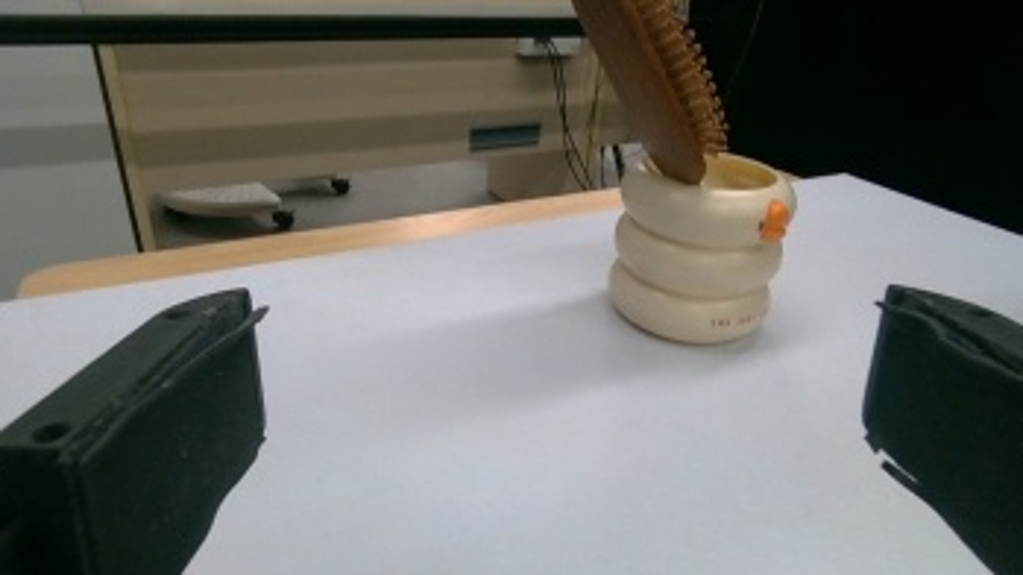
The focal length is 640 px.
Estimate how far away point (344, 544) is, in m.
0.25
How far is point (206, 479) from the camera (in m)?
0.08
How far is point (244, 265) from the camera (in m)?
0.50
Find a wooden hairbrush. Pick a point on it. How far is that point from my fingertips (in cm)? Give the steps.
Where the fingertips would meet: at (547, 315), depth ≈ 11.4 cm
Wooden hairbrush: at (646, 45), depth ≈ 30.9 cm
Ahead = object depth - fingertip depth = 30.9 - 11.4 = 19.5 cm
Right of the fingertips ≈ 6.5 cm
Down from the fingertips ≈ -11.8 cm
Total distance = sqrt(ahead^2 + right^2 + down^2) = sqrt(19.5^2 + 6.5^2 + (-11.8)^2) = 23.7 cm
